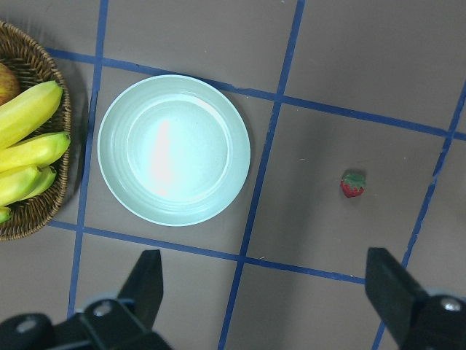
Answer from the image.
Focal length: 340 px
TCP move to the wicker basket at (22, 54) (L/R, U/D, F/B) = 11.3 inches to the left, 5.1 inches up, 11.4 inches forward
TCP move to the plate at (173, 149) (L/R, U/D, F/B) = 4.1 inches to the left, 0.4 inches up, 11.9 inches forward
TCP move to the apple at (10, 90) (L/R, U/D, F/B) = 11.2 inches to the left, 3.3 inches up, 10.0 inches forward
